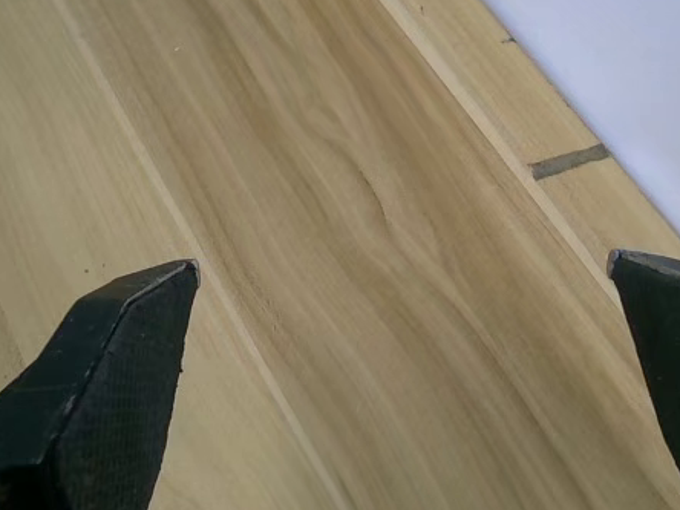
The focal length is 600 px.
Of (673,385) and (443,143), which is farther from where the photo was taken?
(443,143)

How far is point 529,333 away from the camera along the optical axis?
24.3 cm

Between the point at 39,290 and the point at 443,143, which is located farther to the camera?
the point at 443,143

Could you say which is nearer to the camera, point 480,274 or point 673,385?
point 673,385

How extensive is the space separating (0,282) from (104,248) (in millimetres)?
36

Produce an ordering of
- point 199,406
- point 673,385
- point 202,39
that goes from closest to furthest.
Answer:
point 673,385 < point 199,406 < point 202,39

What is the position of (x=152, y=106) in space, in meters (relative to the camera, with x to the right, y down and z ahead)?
(-0.079, -0.062, 0.250)

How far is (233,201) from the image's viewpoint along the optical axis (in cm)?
24.0

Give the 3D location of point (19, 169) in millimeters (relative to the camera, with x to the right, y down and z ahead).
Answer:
(-124, -33, 231)

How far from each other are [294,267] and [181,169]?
0.061 m

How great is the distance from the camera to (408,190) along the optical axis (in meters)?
0.257

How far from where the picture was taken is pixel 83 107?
0.245 m

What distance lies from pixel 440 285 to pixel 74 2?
0.205m

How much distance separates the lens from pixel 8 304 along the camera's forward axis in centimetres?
21.4

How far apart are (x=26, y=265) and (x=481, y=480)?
0.181 meters

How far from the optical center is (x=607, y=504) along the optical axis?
0.730ft

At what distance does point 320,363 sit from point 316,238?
5.0 cm

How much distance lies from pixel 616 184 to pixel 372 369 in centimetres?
15.2

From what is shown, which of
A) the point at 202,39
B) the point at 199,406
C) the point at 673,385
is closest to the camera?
the point at 673,385

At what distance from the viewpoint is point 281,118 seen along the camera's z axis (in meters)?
0.259

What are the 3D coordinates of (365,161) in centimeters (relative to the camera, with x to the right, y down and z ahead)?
(1.1, -4.0, 25.8)

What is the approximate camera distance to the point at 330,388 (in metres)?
0.220

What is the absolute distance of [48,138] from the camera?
9.35 inches
